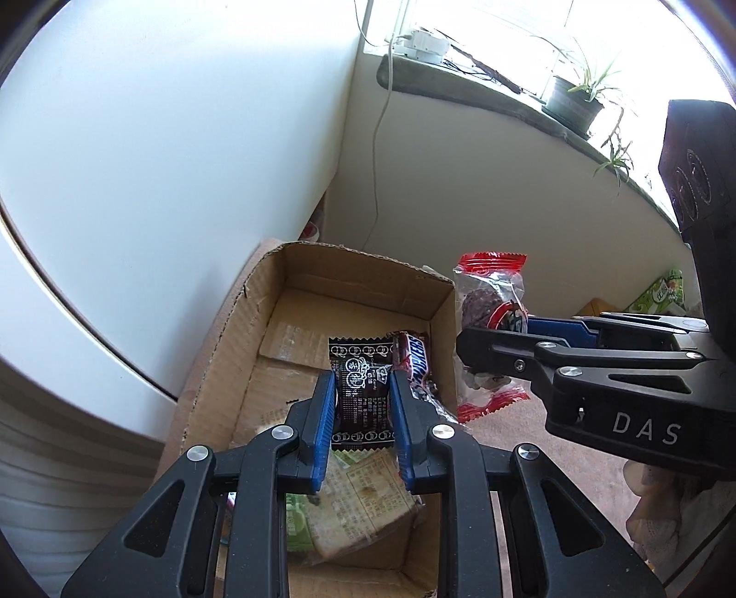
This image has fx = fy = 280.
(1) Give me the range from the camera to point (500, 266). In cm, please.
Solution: Maybe 13.1cm.
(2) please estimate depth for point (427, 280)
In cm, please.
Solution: About 24.1cm.
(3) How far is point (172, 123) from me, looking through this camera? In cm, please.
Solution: Its depth is about 11.2cm.
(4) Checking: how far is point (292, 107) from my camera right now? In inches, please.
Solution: Maybe 10.6in.
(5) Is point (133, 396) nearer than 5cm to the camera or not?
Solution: Nope.
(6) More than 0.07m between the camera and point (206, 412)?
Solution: Yep.
